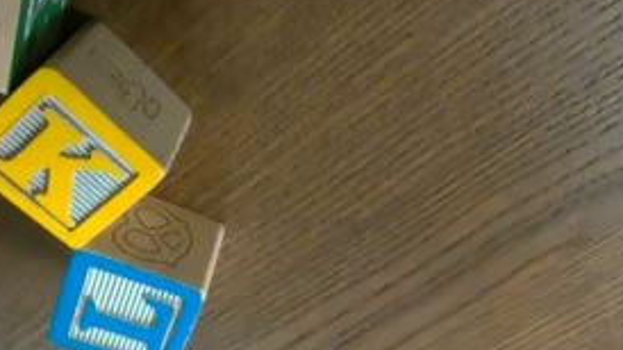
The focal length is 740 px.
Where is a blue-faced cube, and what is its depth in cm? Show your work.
Position in the image: (133, 298)
Edge pixels: (74, 261), (201, 303)
Size in the image = sqrt((201 - 74)^2 + (303 - 261)^2) = 134 px
Real size ≈ 2.9 cm
Depth = focal length * real size / size in the image = 740 * 2.9 / 134 = 16.0 cm
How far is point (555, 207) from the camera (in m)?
0.194
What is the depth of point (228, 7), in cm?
16.1
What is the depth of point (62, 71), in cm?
13.7
